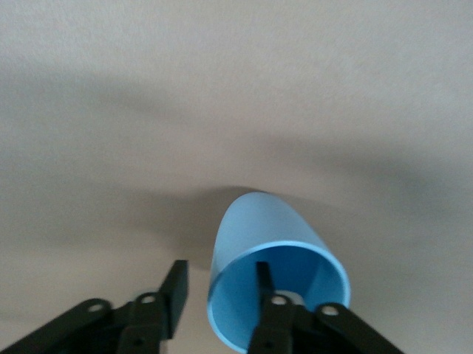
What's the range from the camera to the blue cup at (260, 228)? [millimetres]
In camera coordinates, the blue cup at (260, 228) has a depth of 159mm.
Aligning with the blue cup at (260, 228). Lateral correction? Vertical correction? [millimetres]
Depth aside, aligning with the blue cup at (260, 228) needs a move of 22mm to the right and 35mm up.
